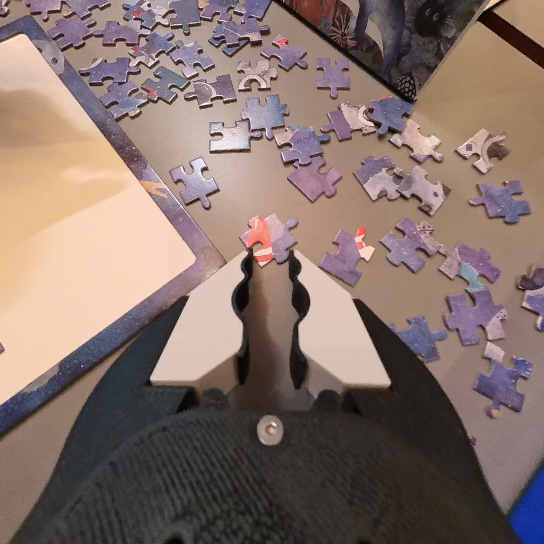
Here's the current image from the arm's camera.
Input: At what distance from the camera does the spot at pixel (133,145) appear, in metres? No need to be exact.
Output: It's 0.18 metres away.
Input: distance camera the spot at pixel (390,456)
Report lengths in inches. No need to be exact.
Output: Approximately 2 inches.
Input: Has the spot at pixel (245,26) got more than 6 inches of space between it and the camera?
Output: Yes
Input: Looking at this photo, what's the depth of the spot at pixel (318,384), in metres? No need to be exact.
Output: Roughly 0.07 metres from the viewpoint.
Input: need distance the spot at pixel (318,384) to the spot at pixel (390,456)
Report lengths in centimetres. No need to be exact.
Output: I'd say 3 centimetres.
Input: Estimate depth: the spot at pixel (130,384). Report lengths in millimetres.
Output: It's 62 millimetres away.
